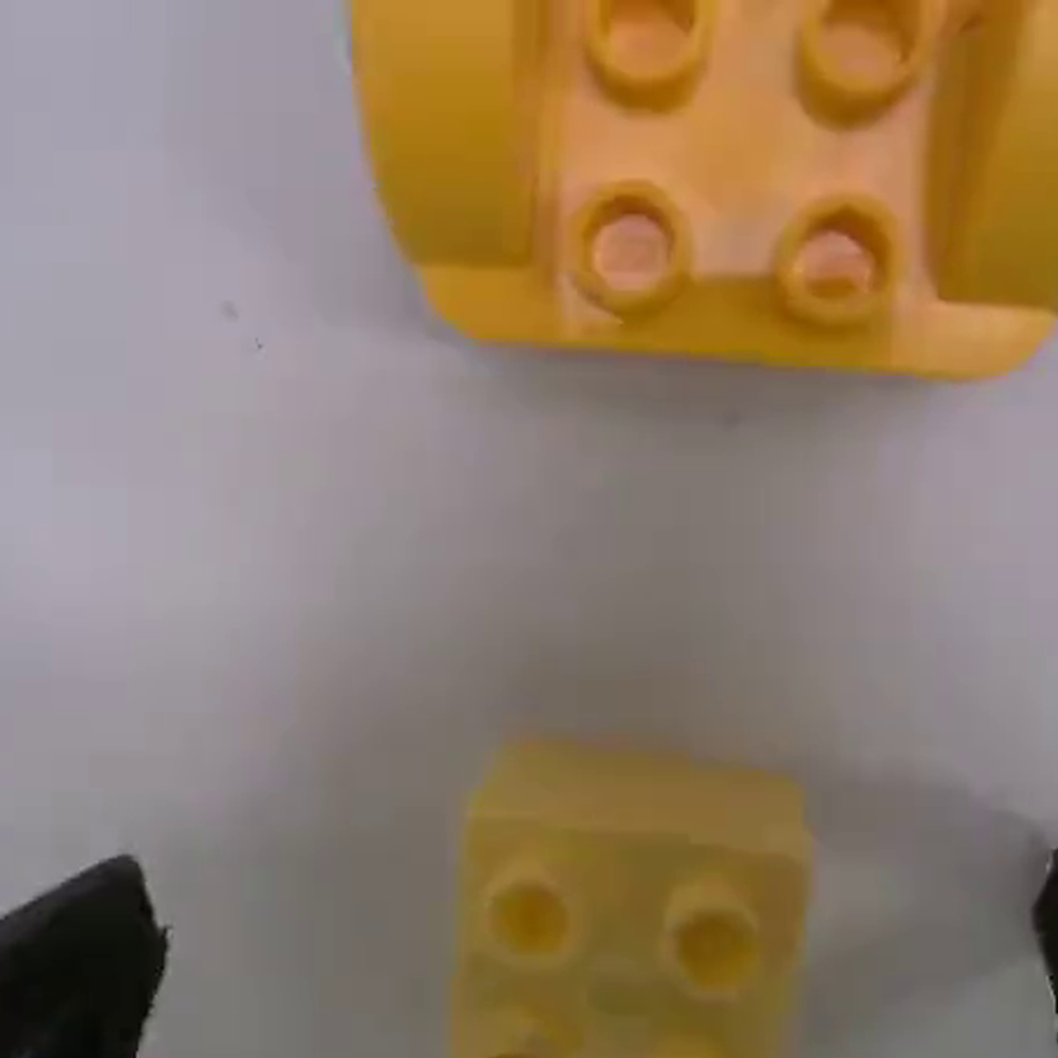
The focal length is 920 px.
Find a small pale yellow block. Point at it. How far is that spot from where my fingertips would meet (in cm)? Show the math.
Where the fingertips would meet: pixel (601, 904), depth ≈ 9.5 cm
Small pale yellow block: pixel (625, 941), depth ≈ 8.1 cm
Forward = object depth − fingertip depth = 8.1 − 9.5 = -1.4 cm
Right of the fingertips ≈ 0.2 cm
Down from the fingertips ≈ -0.2 cm
Distance = √(forward² + right² + down²) = √((-1.4)² + 0.2² + (-0.2)²) = 1.4 cm
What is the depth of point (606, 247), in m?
0.07
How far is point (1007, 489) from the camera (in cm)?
9.2
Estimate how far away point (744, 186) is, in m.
0.07
